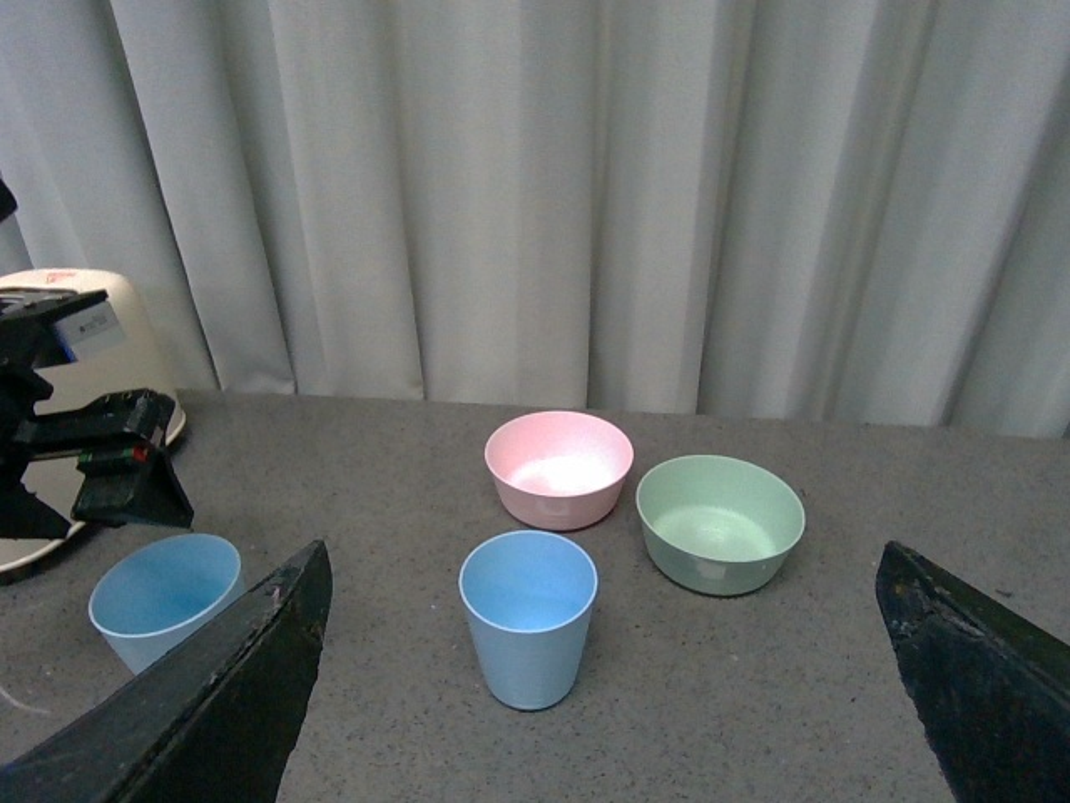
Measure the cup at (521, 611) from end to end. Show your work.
True size ≈ 9.8 cm
Edge pixels: (501, 699), (540, 530)
Apparent size = √((540 − 501)² + (699 − 530)²) = 173 px
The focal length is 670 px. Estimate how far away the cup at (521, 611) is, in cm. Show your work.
Depth = focal length × true size / apparent size = 670 × 9.8 / 173 = 38.0 cm
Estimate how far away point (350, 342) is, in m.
0.66
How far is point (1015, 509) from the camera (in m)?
0.54
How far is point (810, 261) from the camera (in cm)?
59.7
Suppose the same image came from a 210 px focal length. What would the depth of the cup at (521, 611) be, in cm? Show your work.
Depth = focal length × true size / apparent size = 210 × 9.8 / 173 = 11.9 cm
